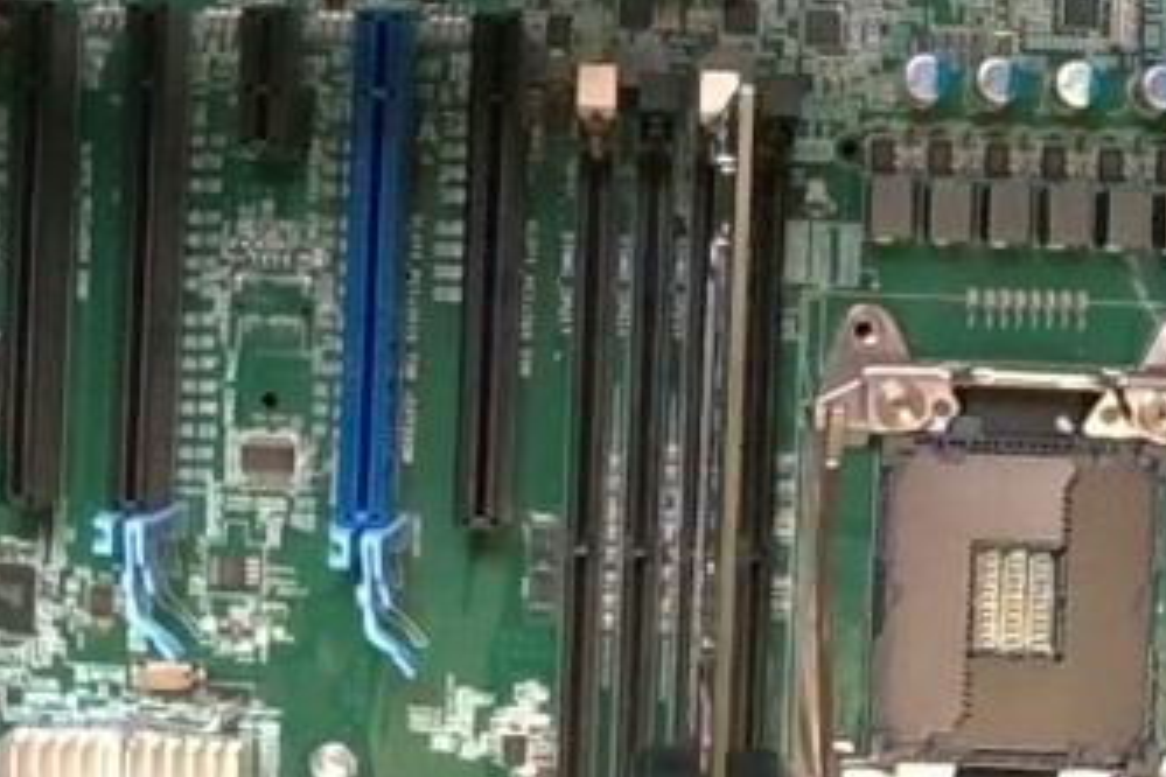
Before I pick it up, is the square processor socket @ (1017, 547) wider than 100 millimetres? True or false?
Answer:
false
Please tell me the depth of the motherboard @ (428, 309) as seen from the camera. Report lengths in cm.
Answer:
25.0 centimetres
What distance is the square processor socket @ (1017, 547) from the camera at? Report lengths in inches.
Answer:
9.7 inches
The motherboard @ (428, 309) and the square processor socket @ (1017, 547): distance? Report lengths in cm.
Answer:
11.4 centimetres
